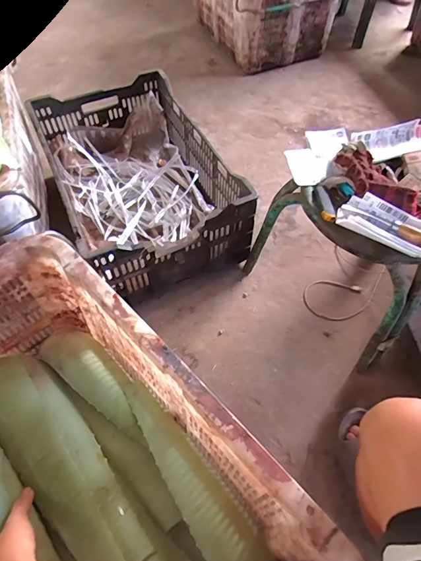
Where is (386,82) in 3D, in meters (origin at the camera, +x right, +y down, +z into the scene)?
(0.793, -0.892, 1.703)

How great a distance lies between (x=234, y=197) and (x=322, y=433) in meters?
0.575

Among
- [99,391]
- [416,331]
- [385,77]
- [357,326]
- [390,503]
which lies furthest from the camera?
[385,77]

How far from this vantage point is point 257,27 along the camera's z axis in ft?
4.800

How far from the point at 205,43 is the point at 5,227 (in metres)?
1.637

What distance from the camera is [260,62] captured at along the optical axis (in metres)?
1.673

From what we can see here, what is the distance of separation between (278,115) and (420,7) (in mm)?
911

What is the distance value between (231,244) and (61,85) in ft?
4.262

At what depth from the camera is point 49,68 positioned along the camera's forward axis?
1.775 m

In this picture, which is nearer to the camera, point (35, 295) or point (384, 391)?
point (35, 295)

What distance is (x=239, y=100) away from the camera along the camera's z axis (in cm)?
156.9

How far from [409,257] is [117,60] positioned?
1.653 metres

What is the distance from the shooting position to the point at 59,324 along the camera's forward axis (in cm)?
77.0

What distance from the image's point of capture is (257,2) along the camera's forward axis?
4.662ft

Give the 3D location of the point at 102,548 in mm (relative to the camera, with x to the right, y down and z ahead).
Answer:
(-155, 386, 543)

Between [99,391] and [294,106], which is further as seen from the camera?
[294,106]

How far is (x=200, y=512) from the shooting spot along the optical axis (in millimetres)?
568

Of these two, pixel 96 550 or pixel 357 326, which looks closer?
pixel 96 550

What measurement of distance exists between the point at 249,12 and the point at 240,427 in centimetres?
153.8

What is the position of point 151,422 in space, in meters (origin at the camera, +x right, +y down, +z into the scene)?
(-0.101, 0.242, 0.642)

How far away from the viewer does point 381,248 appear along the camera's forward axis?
0.615 meters

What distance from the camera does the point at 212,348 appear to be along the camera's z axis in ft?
2.933

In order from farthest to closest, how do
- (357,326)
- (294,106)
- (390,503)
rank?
(294,106)
(357,326)
(390,503)
